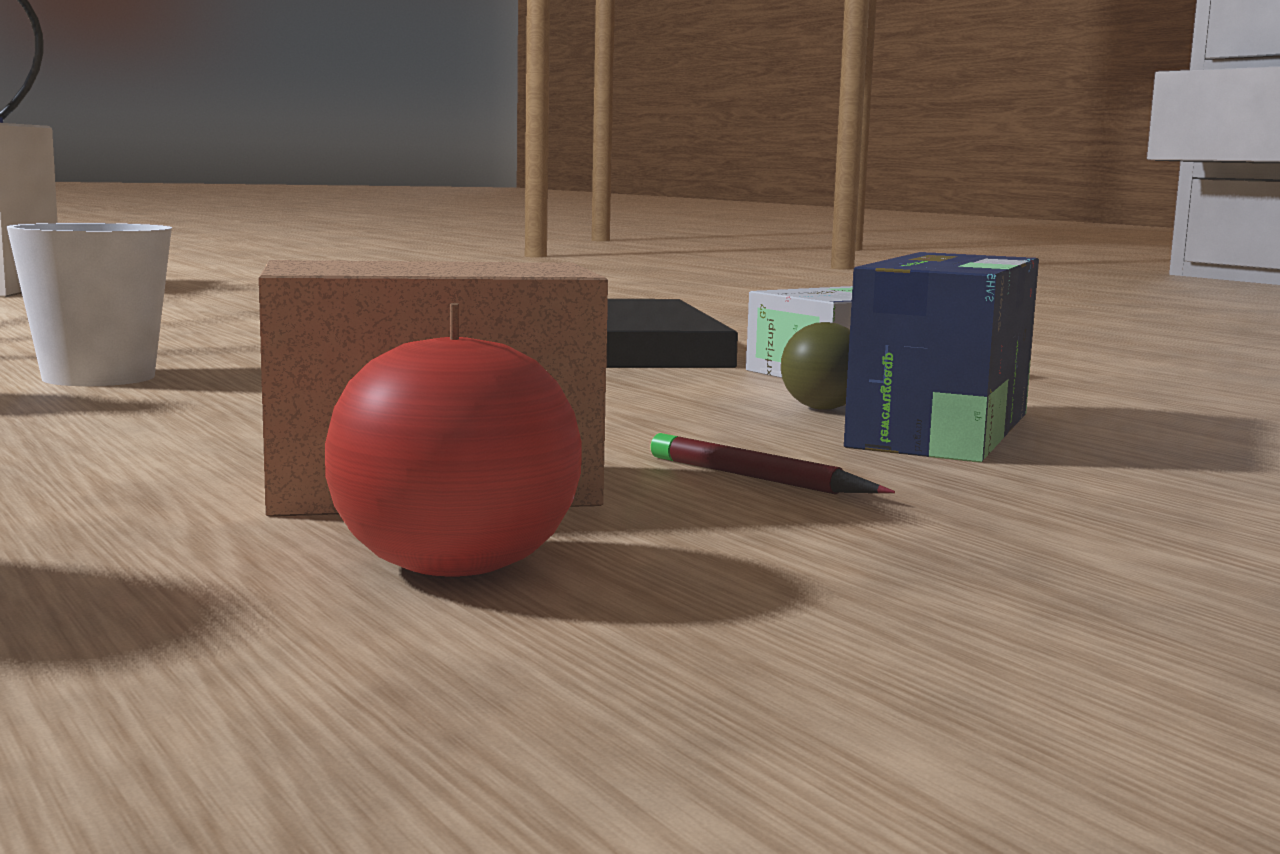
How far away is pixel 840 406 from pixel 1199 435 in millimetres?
168

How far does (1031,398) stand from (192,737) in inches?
21.41

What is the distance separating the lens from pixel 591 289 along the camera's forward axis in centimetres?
45.7

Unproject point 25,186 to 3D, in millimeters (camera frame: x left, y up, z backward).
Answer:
(507, 198, -1107)

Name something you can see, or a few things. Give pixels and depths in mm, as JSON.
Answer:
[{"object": "pen", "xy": [762, 465], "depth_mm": 514}, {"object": "cup", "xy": [93, 298], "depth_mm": 672}]

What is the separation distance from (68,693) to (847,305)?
51.4cm

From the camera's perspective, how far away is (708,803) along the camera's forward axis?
0.839ft

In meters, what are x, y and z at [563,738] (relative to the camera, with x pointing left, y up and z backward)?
(0.016, -0.066, -0.283)

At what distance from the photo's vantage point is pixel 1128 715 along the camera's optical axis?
0.303 m

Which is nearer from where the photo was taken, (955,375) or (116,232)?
(955,375)

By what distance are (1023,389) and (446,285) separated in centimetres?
32.7

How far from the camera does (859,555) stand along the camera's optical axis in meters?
0.422

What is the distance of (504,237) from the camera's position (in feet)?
6.791

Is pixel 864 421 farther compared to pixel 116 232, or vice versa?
pixel 116 232

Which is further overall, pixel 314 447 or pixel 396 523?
pixel 314 447

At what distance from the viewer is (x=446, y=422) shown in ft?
1.171

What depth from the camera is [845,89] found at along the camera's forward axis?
156.2cm

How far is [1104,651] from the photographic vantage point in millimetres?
343
